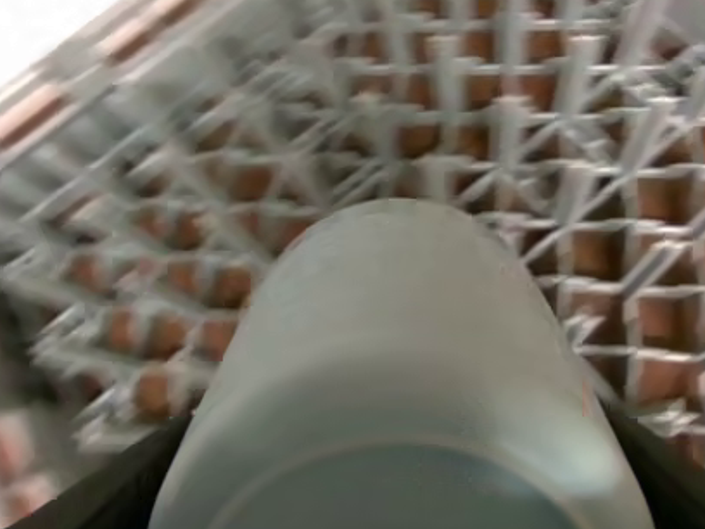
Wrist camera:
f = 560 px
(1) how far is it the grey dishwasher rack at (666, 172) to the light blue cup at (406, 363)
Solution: about 33.1 cm
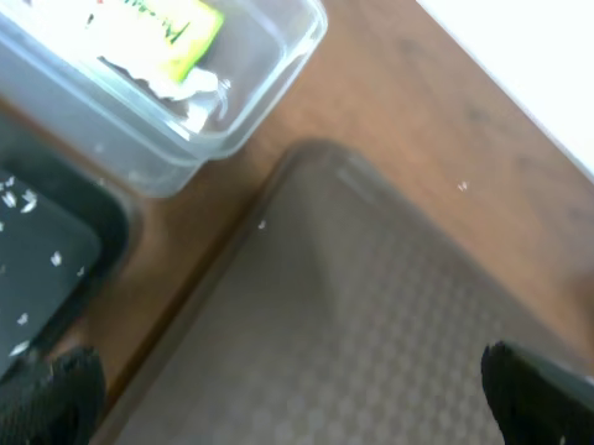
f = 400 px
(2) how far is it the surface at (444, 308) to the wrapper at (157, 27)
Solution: about 30.9 cm
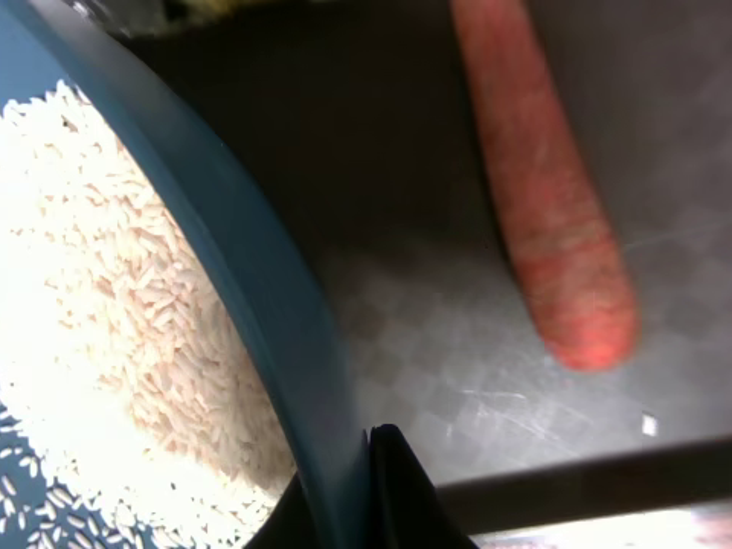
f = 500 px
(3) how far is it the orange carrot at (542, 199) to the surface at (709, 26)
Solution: about 7.1 cm
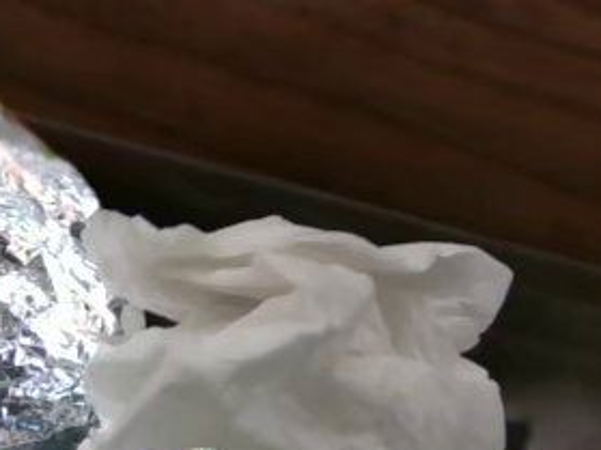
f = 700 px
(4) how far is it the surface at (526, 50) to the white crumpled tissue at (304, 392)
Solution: about 6.6 cm
